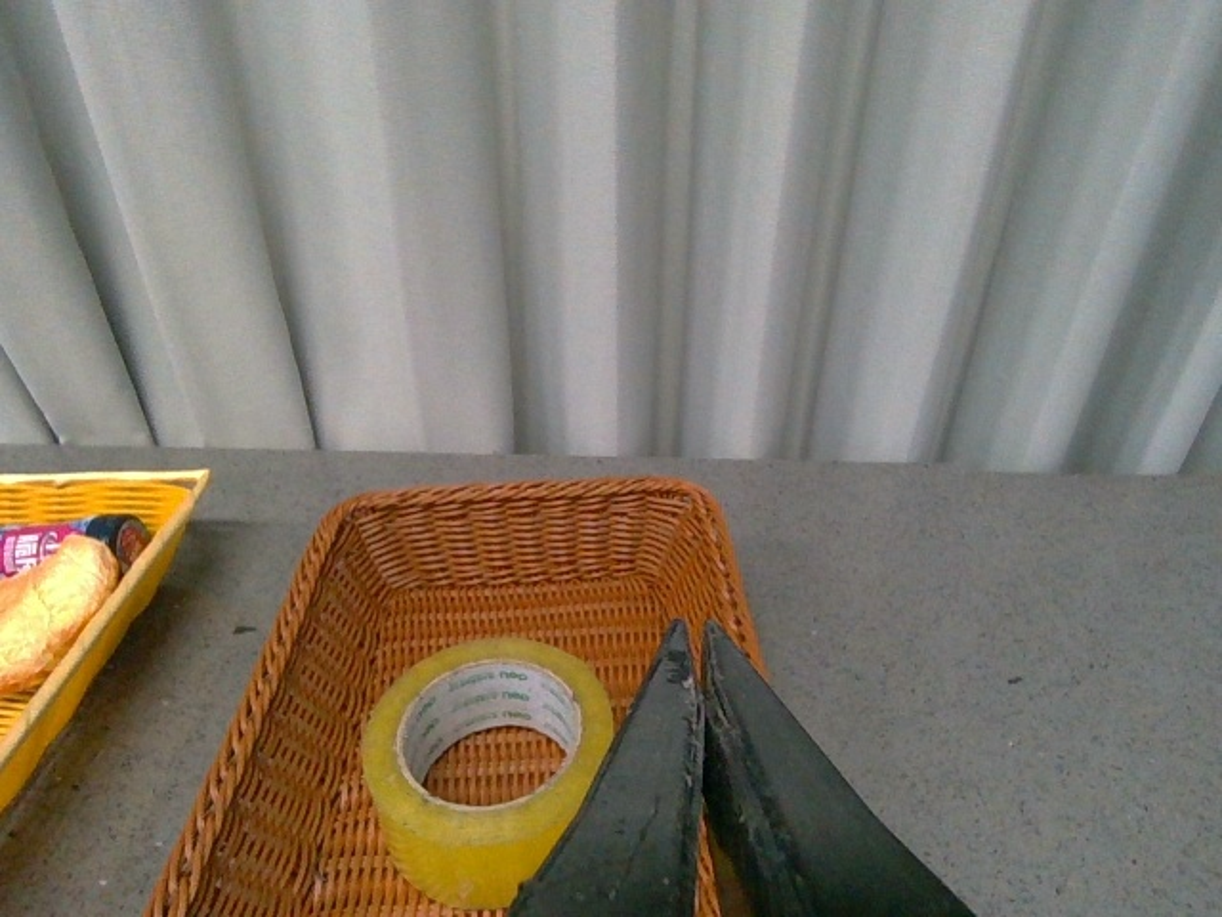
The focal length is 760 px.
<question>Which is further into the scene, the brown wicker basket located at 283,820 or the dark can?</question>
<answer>dark can</answer>
